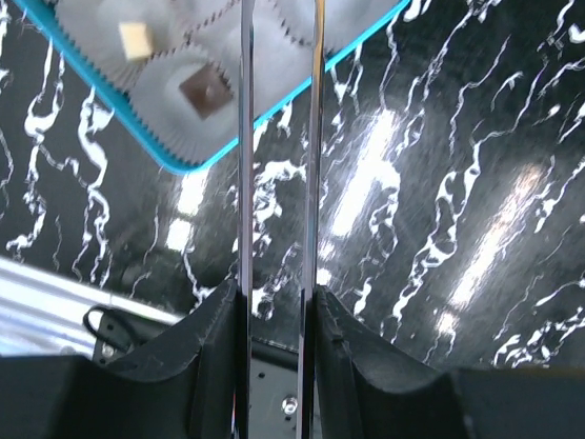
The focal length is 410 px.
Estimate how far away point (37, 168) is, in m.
0.316
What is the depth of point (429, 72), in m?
0.279
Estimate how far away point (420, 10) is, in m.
0.265
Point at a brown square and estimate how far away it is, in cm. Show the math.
Location: (205, 91)
Edge pixels: (194, 73), (219, 108)
Apparent size = sqrt((219 - 194)**2 + (108 - 73)**2) = 43 px
Physical size ~ 2.7 cm
Depth = focal length * physical size / apparent size = 410 * 2.7 / 43 = 25.7 cm
